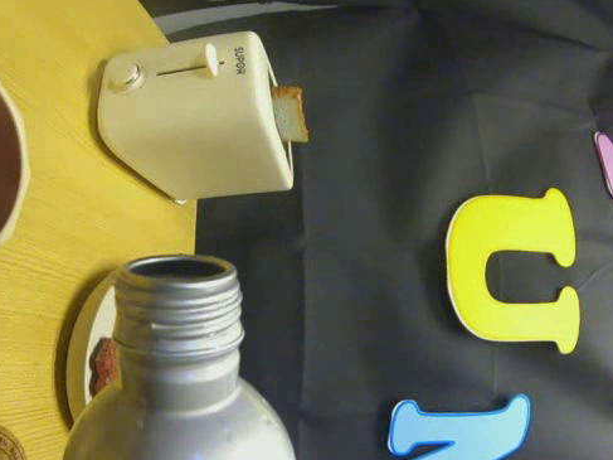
Q: Report the depth value at the booth wall at 378,213. Use cm.
A: 70 cm
Q: How far does the camera sit from pixel 149,344? Use cm.
A: 8 cm
Q: Not the pixel distance, the real one: how far is the booth wall at 378,213 from the cream toaster at 194,117? Use cm.
A: 42 cm
Q: The cream toaster at 194,117 is how far from the camera? Use cm.
A: 35 cm
Q: Tell me the distance from the viewpoint to pixel 394,98. Use cm.
A: 78 cm
Q: How much greater is the camera distance to pixel 460,42 than to pixel 24,426? Use cm.
A: 64 cm
Q: Does pixel 247,313 appear closer to the camera than pixel 131,330 in this picture?
A: no
